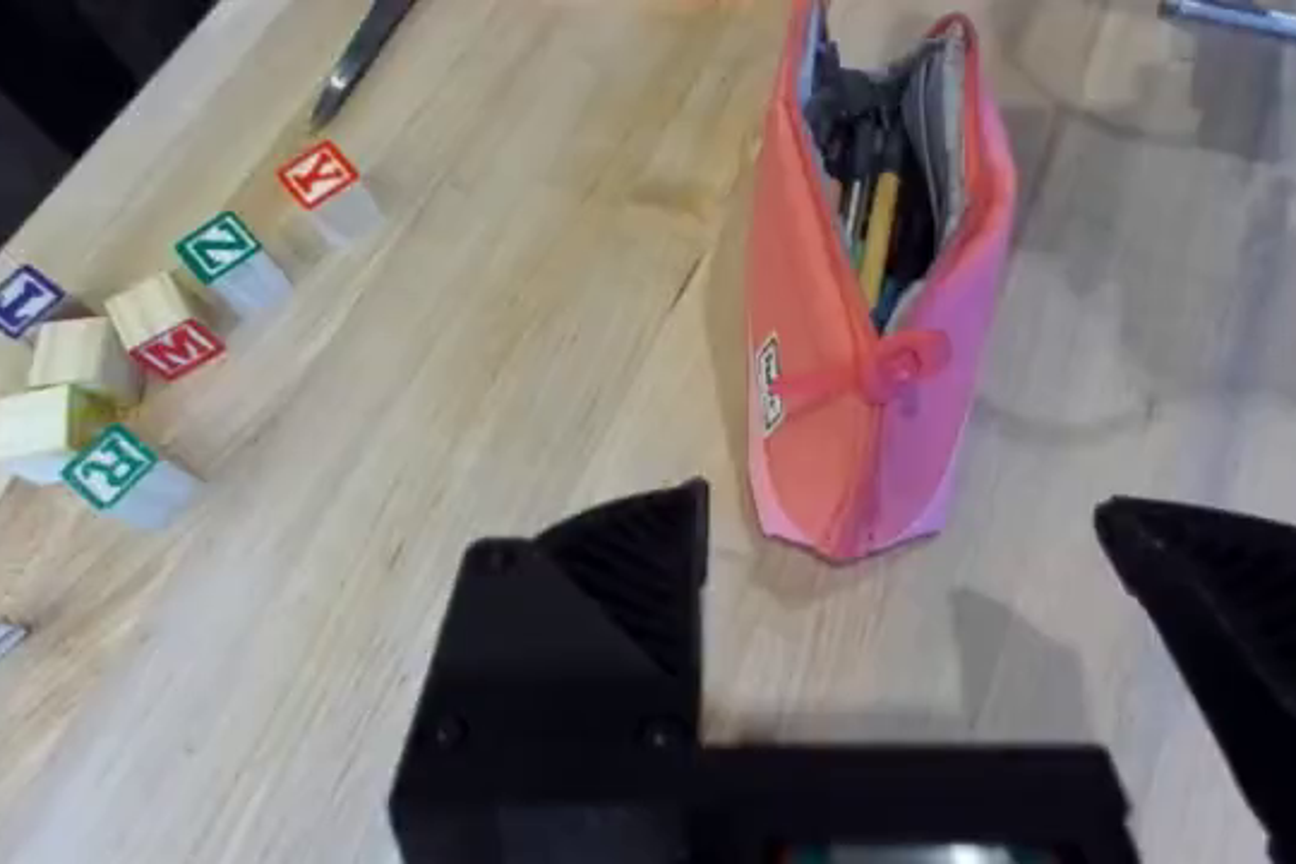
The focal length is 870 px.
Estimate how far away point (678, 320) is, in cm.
40.0
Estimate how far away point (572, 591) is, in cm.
12.8
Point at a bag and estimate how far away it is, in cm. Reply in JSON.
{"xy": [862, 382], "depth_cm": 28.2}
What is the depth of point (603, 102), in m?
0.449
